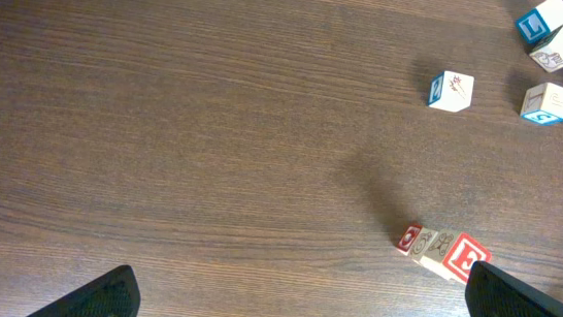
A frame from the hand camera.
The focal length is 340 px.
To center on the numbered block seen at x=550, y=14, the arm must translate right.
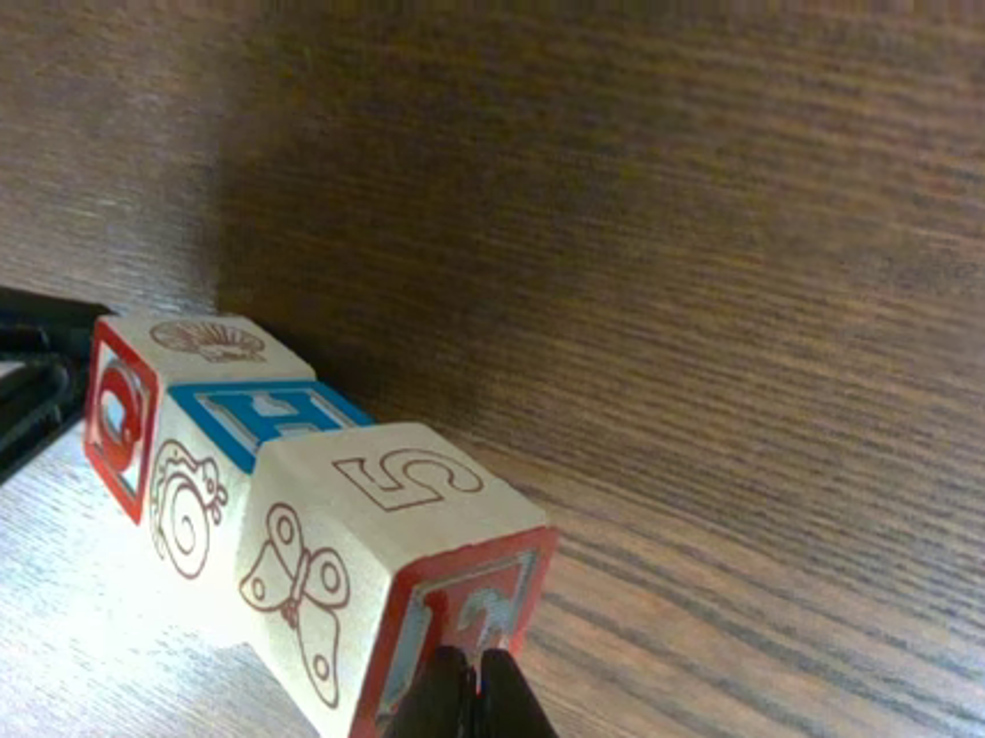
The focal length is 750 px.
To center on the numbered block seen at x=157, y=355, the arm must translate left.
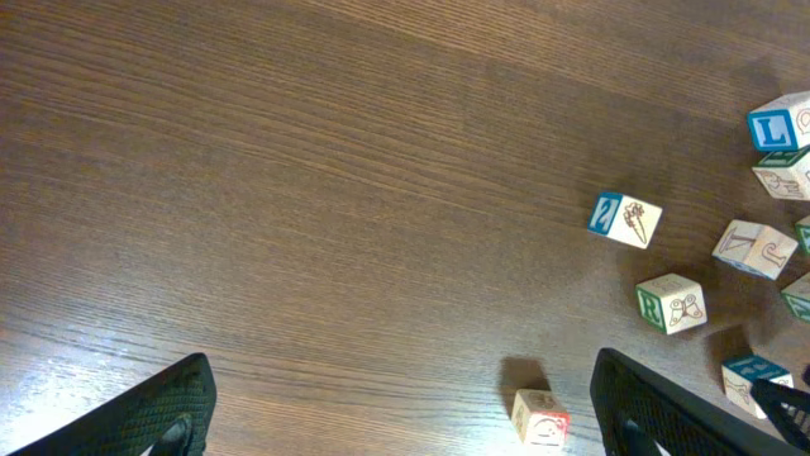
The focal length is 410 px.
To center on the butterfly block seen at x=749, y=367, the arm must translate right.
